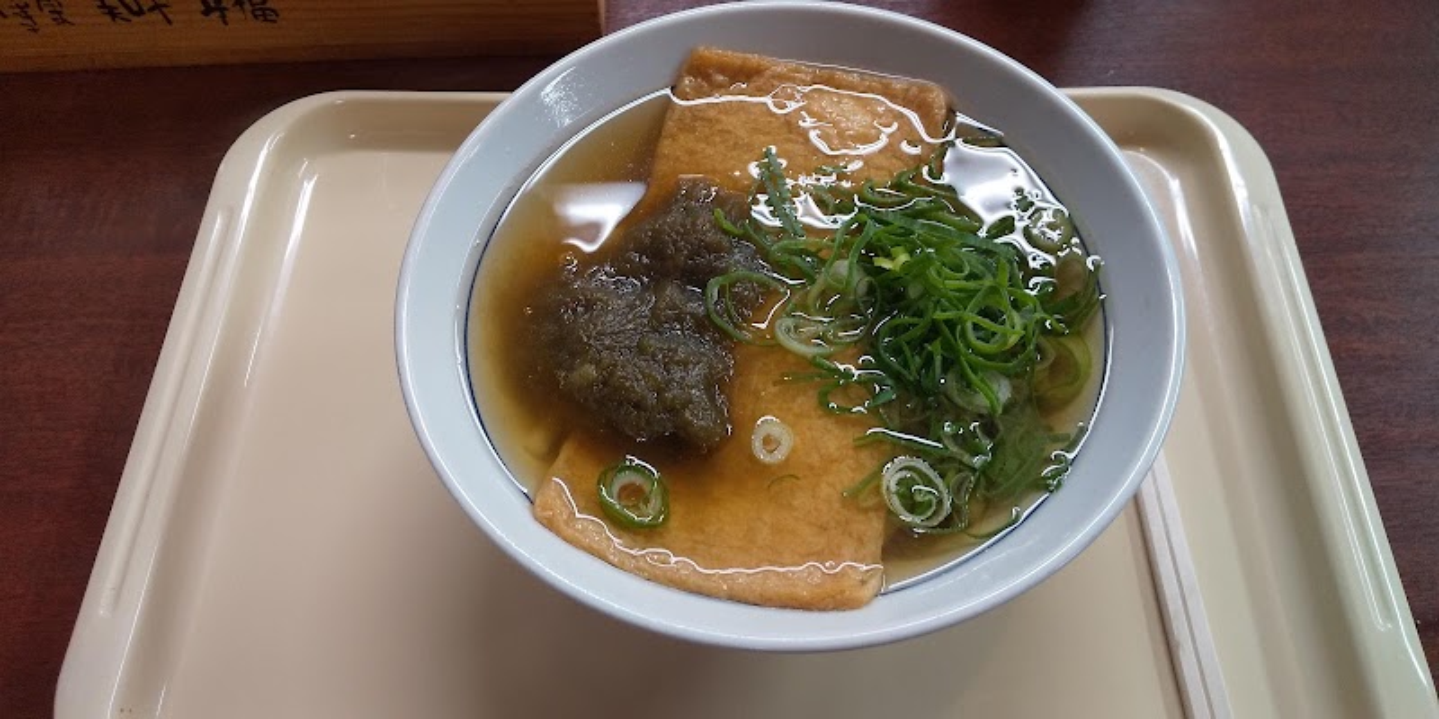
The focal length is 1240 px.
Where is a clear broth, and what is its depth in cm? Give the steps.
Position in the image: (590, 221)
Endpoints: (477, 281), (1103, 367)
Apparent span = √((1103 − 477)² + (367 − 281)²) = 632 px
Real span ≈ 14.6 cm
Distance from the camera = focal length × real span / apparent span = 1240 × 14.6 / 632 = 28.6 cm
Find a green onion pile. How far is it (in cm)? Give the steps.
Position in the image: (925, 333)
Endpoints: (759, 164), (1065, 470)
Apparent span = √((1065 − 759)² + (470 − 164)²) = 433 px
Real span ≈ 9.3 cm
Distance from the camera = focal length × real span / apparent span = 1240 × 9.3 / 433 = 26.6 cm
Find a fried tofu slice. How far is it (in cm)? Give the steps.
Position in the image: (740, 491)
Endpoints: (723, 594), (804, 65)
Apparent span = √((804 − 723)² + (594 − 65)²) = 535 px
Real span ≈ 11.4 cm
Distance from the camera = focal length × real span / apparent span = 1240 × 11.4 / 535 = 26.4 cm
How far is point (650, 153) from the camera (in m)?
0.305
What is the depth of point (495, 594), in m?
0.277
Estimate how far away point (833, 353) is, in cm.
27.1
